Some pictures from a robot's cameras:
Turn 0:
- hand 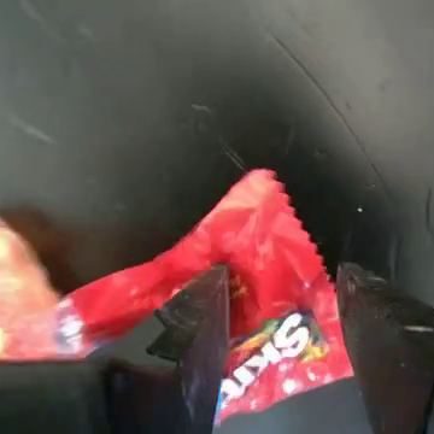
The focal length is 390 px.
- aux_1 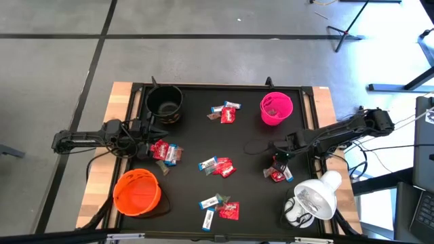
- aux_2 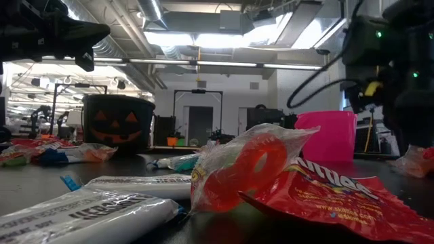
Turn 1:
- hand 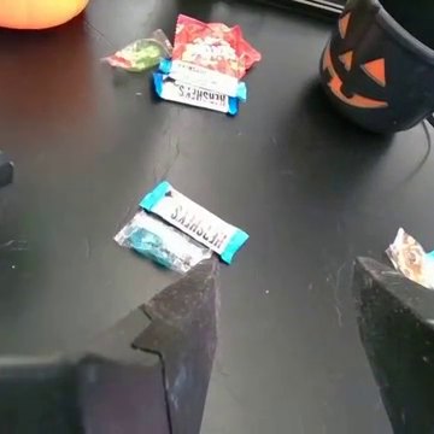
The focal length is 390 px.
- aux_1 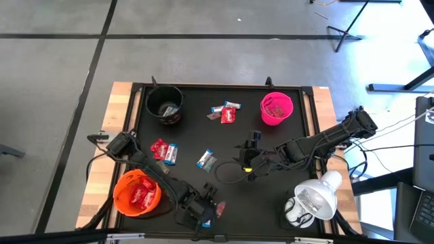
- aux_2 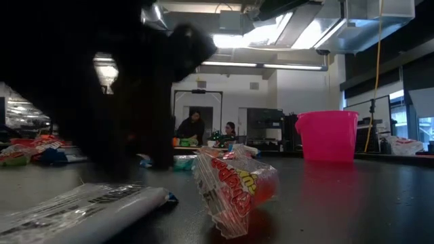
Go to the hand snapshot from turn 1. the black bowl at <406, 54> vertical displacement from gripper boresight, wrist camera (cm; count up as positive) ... +7
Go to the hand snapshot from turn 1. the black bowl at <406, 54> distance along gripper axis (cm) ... 31
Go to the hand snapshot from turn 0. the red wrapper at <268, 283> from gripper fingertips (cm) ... 1
